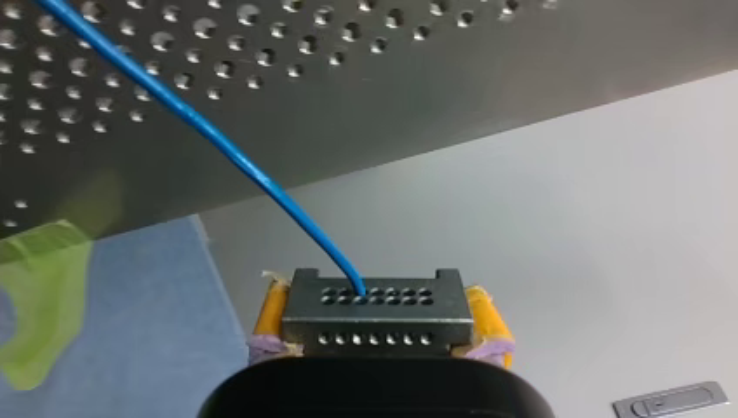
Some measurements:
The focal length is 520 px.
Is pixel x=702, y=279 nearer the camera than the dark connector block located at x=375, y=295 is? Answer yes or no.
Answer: no
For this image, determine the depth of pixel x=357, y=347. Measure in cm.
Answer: It's about 12.6 centimeters away.
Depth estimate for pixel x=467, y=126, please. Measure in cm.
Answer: The camera is 27.6 centimeters from pixel x=467, y=126.
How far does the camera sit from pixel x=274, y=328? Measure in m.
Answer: 0.127 meters from the camera.
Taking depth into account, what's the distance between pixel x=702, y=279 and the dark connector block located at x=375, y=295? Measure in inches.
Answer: Around 25.8 inches.
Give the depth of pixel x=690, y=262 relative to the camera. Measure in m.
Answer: Looks like 0.652 meters.
